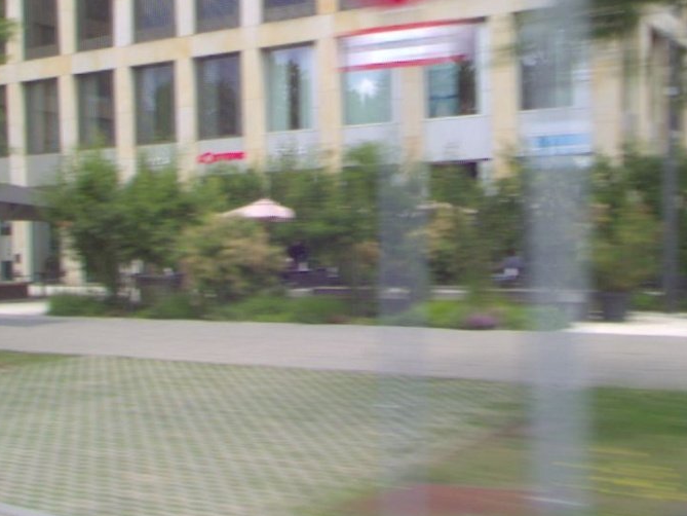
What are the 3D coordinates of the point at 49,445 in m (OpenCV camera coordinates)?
(-2.35, 1.44, 8.06)

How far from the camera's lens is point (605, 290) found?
18046 millimetres

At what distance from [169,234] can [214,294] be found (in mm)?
1572

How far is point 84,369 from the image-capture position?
503 inches

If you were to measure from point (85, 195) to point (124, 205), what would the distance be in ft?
4.59

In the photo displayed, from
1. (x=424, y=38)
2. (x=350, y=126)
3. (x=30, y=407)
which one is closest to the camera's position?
(x=424, y=38)

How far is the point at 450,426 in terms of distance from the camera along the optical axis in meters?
8.60

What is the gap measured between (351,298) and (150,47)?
1850 cm

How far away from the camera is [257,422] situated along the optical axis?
352 inches

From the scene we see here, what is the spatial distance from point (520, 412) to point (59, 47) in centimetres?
3094

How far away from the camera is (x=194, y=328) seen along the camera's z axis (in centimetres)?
1741

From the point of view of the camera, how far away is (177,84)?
33518 mm

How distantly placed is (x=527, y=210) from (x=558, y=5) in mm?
17631

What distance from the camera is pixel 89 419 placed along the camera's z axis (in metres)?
9.22

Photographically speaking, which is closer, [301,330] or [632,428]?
[632,428]

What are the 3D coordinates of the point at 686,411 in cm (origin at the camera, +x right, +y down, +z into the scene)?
(291, 125, 859)

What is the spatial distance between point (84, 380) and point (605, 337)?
745 cm

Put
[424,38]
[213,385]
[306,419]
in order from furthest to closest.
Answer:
[213,385], [306,419], [424,38]

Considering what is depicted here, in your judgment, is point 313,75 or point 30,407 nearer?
point 30,407

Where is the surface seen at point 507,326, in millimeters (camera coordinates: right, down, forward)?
(2588, 1046, 15975)

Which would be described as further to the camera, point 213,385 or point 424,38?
point 213,385

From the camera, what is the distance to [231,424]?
8.95 m

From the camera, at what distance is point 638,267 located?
17.6 m
